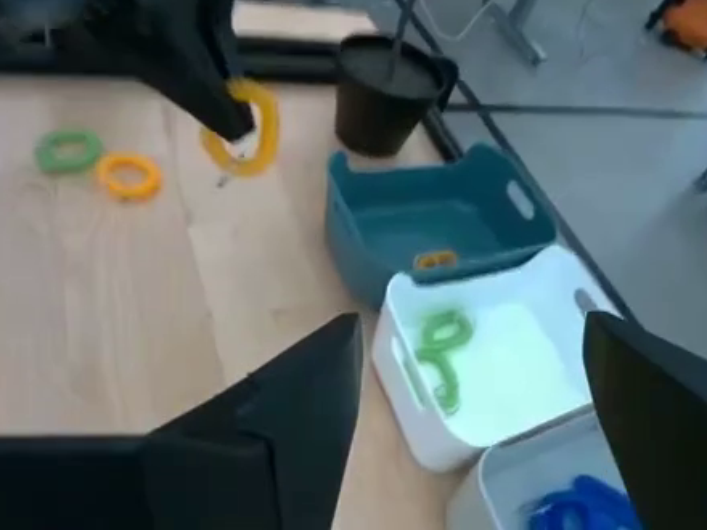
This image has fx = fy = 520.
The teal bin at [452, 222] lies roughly 0.450 meters from the fingertips.
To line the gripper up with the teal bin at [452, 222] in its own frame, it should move 0.023 meters right and 0.118 meters down.
